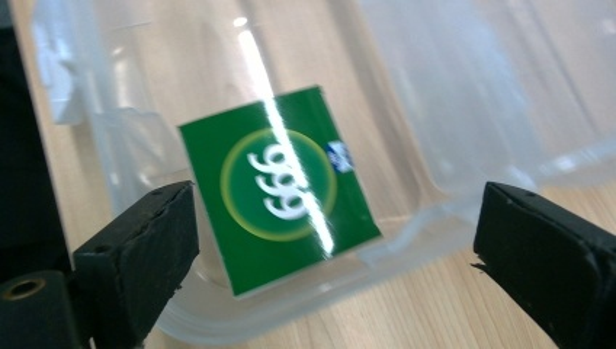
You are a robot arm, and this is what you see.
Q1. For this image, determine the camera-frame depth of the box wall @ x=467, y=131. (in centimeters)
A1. 27.9 cm

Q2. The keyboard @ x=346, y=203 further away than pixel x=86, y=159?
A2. not in frame

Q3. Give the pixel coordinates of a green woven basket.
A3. not in frame

